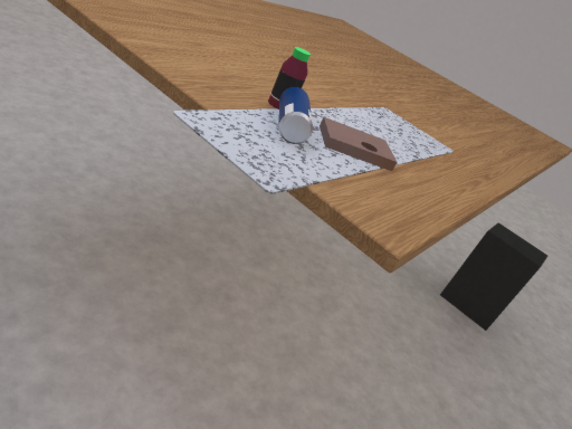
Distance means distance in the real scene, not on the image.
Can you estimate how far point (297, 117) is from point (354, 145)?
128 millimetres
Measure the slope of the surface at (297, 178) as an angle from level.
0°
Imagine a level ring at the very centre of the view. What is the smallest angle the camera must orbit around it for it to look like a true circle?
61°
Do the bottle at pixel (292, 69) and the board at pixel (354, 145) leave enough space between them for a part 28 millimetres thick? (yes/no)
yes
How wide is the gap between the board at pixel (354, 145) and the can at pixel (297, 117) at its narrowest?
35 millimetres
